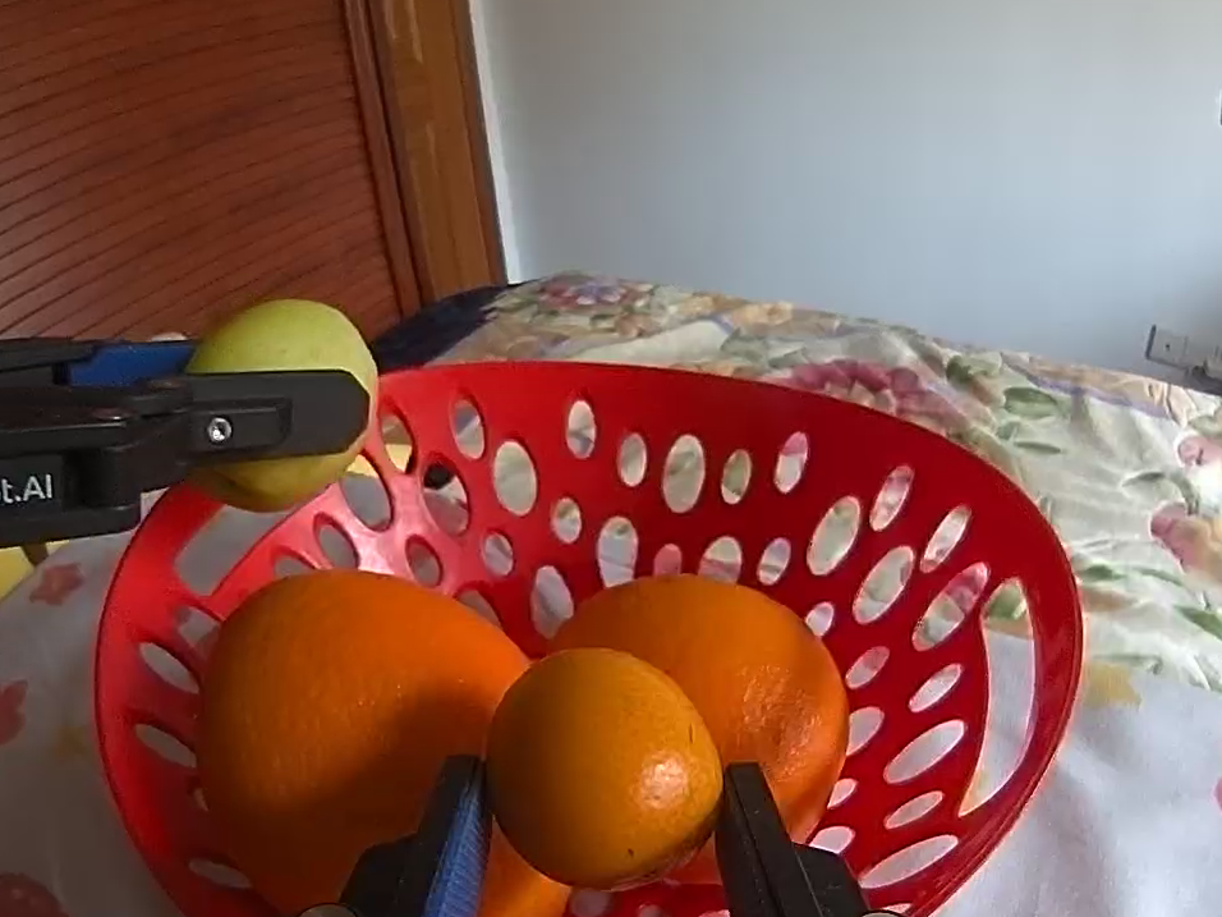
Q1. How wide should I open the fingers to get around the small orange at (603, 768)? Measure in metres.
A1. 0.033 metres

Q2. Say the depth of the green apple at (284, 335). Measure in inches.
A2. 6.6 inches

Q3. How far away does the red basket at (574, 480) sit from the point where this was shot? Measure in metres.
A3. 0.289 metres

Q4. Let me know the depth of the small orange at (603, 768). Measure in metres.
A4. 0.102 metres

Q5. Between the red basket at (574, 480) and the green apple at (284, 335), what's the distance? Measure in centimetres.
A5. 13.9 centimetres

